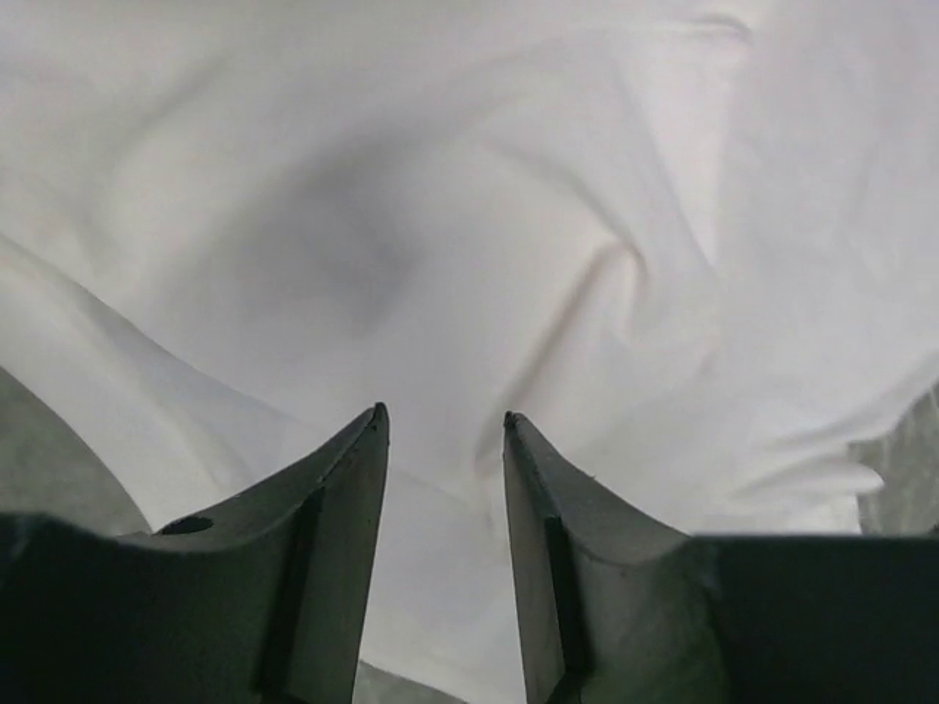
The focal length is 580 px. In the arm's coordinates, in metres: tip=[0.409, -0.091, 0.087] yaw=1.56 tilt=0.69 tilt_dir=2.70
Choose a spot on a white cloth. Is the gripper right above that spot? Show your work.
White cloth: pixel (634, 223)
Spot straight below the gripper: (387, 350)
Gap right in the picture ≈ 0.105 m
Gap up in the picture ≈ 0.047 m
Picture right, in the arm's axes = (cos(yaw), sin(yaw)) = (cos(1.56), sin(1.56)) = (0.011, 1.000)
Picture up, in the arm's axes = (-sin(yaw), cos(yaw)) = (-1.000, 0.011)
Move = gap right × picture right + gap up × picture up = 0.105 × (0.011, 1.000) + 0.047 × (-1.000, 0.011) = (-0.046, 0.106) m
Target = tip + move = (0.409, -0.091) + (-0.046, 0.106) = (0.363, 0.015) m
Distance to move = √((-0.046)² + 0.106²) = 0.116 m
Lined up (within 0.02 m)? 0.116 ≥ 0.02, so no
